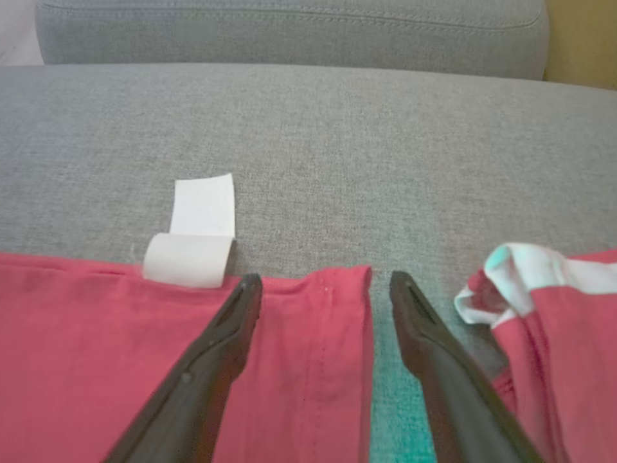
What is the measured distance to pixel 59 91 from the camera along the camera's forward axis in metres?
0.19

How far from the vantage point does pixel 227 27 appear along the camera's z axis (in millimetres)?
304

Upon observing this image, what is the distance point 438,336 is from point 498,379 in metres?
0.04

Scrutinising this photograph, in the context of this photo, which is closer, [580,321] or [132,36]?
[580,321]

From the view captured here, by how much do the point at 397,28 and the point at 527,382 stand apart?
1.021ft

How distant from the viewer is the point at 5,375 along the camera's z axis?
0.314ft

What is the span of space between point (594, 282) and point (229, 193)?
0.14 meters

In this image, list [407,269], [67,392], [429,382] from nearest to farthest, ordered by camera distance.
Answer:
1. [429,382]
2. [67,392]
3. [407,269]

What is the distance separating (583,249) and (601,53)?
316 millimetres

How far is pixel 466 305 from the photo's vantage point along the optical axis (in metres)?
0.10

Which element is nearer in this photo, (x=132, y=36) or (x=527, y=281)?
(x=527, y=281)

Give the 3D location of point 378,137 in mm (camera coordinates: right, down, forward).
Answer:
(36, -48, 165)

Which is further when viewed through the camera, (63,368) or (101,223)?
(101,223)

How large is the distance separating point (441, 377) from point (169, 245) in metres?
0.10

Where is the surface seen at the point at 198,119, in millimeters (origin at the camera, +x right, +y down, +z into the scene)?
(-57, -59, 173)

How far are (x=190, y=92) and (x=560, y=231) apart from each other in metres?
0.20

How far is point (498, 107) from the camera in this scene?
188 mm

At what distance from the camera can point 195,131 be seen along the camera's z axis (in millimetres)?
166

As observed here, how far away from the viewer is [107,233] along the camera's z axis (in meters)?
0.13

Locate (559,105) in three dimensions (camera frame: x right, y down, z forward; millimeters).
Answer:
(157, -79, 194)

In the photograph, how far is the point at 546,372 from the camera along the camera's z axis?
71mm

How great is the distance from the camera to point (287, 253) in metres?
0.12

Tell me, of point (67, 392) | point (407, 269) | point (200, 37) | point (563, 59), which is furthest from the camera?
point (563, 59)
